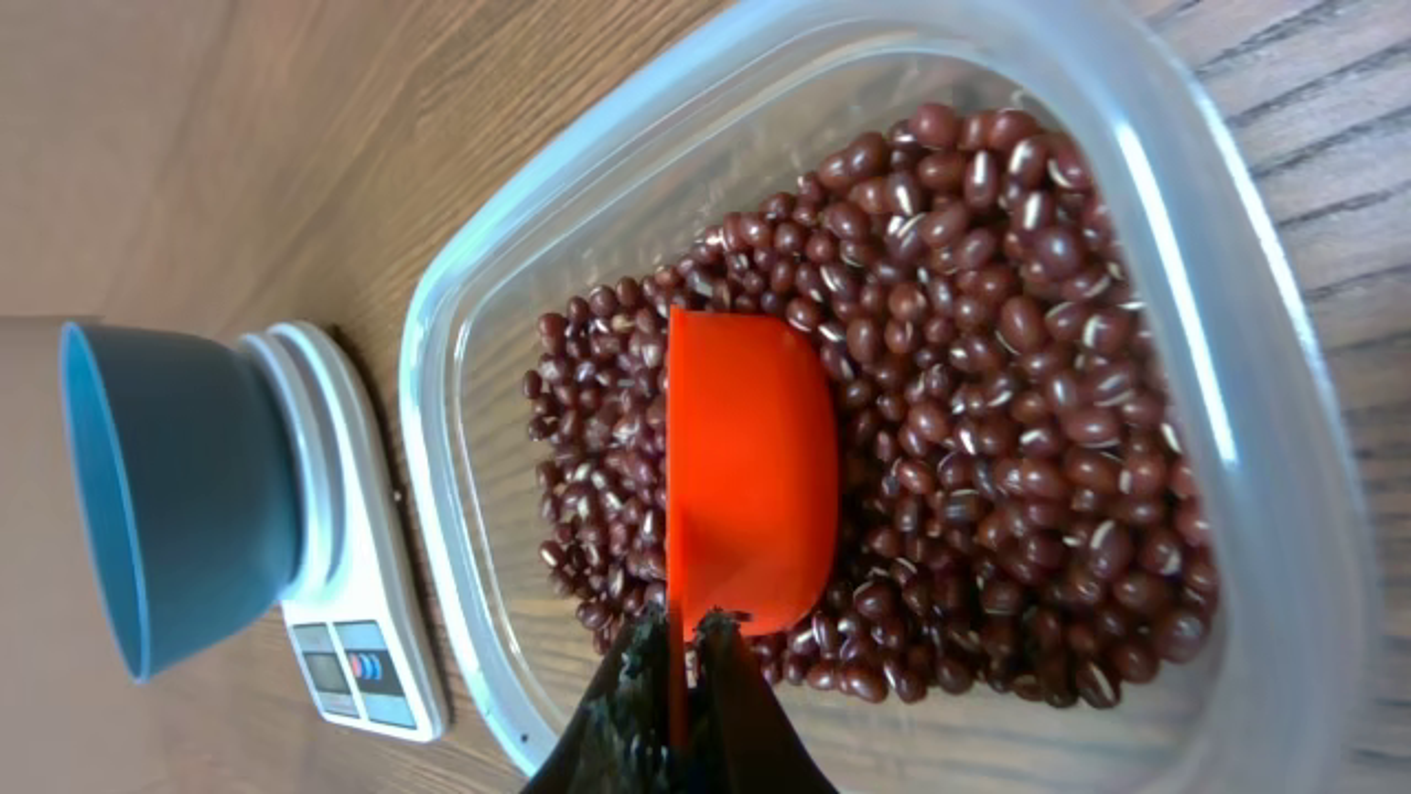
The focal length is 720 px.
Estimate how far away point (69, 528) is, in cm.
91.9
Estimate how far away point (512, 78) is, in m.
0.250
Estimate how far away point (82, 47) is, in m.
0.452
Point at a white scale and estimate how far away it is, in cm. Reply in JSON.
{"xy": [356, 625], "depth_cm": 35.1}
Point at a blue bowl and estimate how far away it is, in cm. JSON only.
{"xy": [179, 442], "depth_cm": 28.7}
